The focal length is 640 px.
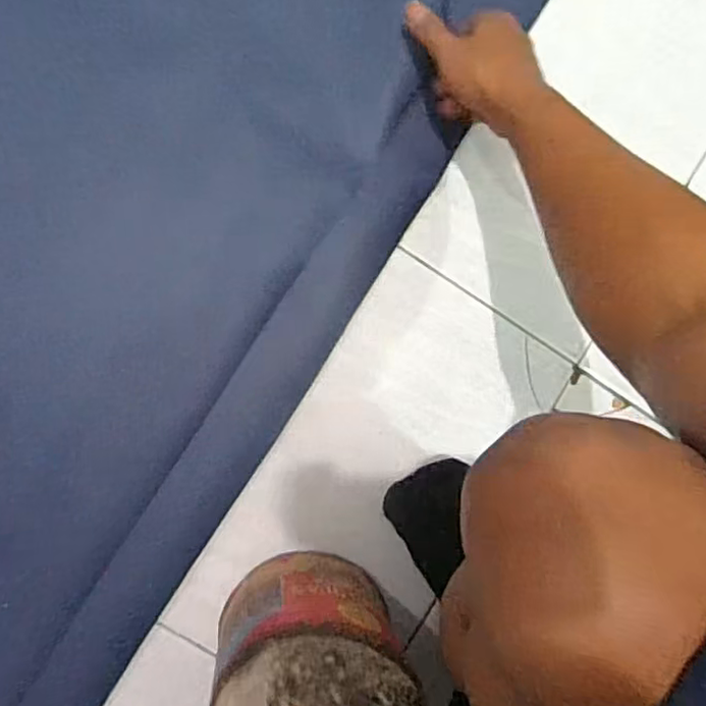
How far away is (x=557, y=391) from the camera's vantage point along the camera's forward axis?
1.991ft

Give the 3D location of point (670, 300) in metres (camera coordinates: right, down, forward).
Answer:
(0.162, -0.026, 0.336)

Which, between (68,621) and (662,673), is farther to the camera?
(68,621)

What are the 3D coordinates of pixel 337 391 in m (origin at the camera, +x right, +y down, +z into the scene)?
(-0.014, 0.035, 0.573)

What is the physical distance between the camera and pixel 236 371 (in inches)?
22.84

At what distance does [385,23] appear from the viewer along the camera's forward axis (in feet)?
1.900

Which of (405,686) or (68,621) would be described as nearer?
(405,686)

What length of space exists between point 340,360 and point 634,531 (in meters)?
0.385

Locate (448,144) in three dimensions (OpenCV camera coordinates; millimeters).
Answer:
(87, -190, 600)

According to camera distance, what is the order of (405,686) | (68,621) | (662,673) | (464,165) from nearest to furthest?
(662,673)
(405,686)
(68,621)
(464,165)

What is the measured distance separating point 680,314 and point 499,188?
0.302 metres

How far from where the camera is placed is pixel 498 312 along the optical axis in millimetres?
607

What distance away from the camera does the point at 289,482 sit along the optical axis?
0.562 metres

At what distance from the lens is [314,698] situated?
1.362ft

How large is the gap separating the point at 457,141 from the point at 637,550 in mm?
473

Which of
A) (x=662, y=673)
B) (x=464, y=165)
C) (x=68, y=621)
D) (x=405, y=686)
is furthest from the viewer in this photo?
(x=464, y=165)

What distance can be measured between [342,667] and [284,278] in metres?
0.328

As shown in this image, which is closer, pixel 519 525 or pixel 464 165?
pixel 519 525

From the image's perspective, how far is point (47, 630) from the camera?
525 millimetres

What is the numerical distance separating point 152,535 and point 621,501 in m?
0.452

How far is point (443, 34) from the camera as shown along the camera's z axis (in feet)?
1.728

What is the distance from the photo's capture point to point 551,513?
0.223 meters

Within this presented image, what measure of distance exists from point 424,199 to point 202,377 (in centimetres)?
26.2
